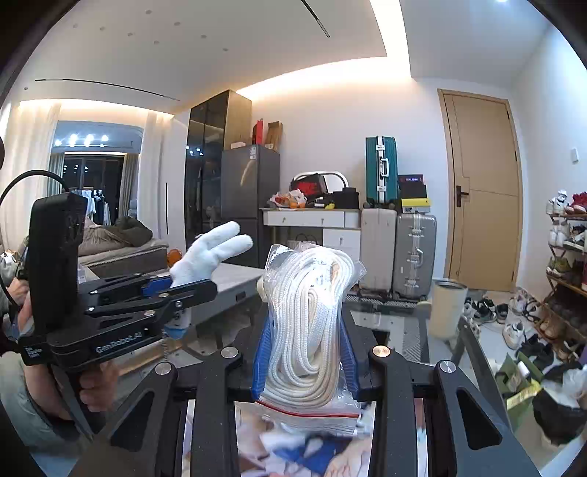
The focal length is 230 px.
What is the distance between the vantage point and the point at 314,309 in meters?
0.105

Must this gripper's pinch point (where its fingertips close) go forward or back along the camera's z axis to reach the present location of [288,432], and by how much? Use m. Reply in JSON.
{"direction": "forward", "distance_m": 0.089}

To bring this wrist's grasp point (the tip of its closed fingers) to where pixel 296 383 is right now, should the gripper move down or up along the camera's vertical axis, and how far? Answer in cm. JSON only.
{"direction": "down", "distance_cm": 2.7}

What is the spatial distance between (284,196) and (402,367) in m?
2.101

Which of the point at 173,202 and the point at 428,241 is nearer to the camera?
the point at 428,241

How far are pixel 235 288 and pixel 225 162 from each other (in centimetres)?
166.4

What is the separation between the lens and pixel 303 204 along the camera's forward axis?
2059 millimetres

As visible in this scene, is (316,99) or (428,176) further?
(316,99)

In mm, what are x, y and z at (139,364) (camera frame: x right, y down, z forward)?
(-327, 219, 318)

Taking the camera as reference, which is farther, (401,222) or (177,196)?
(177,196)

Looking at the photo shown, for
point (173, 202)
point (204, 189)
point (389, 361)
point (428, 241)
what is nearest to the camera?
point (389, 361)

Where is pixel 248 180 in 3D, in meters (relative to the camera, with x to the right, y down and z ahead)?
(-0.549, -0.731, 2.104)

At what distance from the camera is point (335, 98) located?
6.799ft

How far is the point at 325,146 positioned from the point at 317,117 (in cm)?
38.3

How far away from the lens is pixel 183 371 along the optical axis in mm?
68

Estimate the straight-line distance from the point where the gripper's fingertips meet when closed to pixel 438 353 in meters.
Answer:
0.400

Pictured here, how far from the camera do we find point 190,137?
2.469 metres

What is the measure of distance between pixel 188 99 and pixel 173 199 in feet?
4.893

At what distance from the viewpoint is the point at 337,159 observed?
86.92 inches

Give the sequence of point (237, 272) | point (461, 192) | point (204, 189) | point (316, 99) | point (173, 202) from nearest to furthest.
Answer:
1. point (237, 272)
2. point (461, 192)
3. point (316, 99)
4. point (204, 189)
5. point (173, 202)

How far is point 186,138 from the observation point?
2508 millimetres

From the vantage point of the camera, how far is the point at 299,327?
4.05 inches

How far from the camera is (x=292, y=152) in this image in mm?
2399

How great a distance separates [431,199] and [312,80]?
1.939 m

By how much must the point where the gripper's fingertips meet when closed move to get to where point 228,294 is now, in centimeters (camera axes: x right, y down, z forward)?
(-36.4, 15.8, 90.0)

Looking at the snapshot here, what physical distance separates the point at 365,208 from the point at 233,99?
2105mm

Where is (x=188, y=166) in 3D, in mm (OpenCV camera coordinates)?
(-1546, -1166, 2556)
